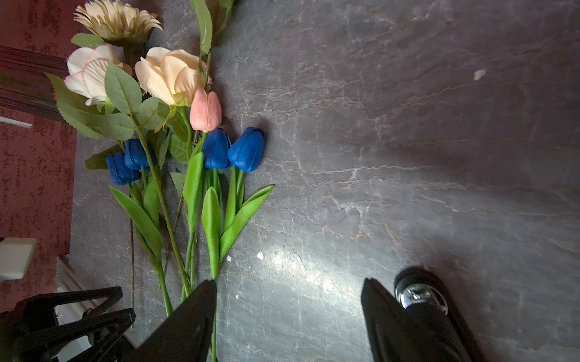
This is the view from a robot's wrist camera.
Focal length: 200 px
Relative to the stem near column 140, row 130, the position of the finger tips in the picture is lower.
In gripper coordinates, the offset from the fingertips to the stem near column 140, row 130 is 202 mm to the left, 17 mm up and 211 mm forward.
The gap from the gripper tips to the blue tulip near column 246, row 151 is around 137 mm.
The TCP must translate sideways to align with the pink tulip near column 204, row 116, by 93 mm to the left.
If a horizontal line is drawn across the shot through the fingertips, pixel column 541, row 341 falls below it.
